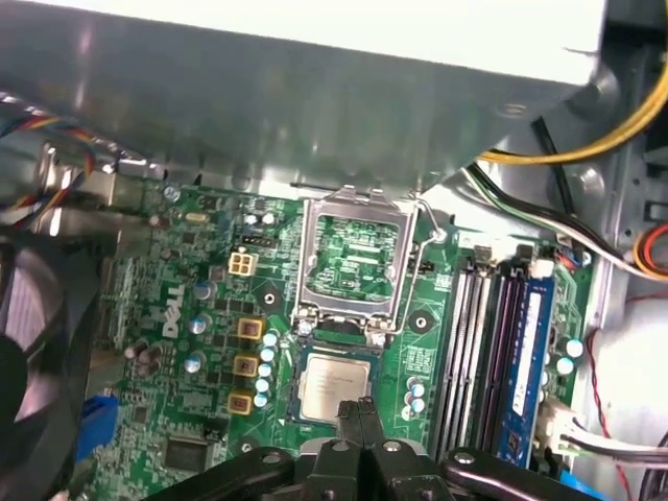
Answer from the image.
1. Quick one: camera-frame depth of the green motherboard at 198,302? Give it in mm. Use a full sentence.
Looking through the camera, the green motherboard at 198,302 is about 204 mm away.
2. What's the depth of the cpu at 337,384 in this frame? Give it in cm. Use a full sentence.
The distance from the camera to the cpu at 337,384 is 19.7 cm.
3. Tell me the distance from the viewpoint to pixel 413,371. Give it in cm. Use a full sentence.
Relative to the camera, pixel 413,371 sits at a depth of 20.4 cm.
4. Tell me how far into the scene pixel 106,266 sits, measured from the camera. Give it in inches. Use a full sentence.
Along the camera's viewing axis, pixel 106,266 is 7.9 in out.
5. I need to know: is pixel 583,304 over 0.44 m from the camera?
no
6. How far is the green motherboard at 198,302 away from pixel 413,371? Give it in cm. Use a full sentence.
Going straight from the green motherboard at 198,302 to pixel 413,371 covers 11.2 cm.
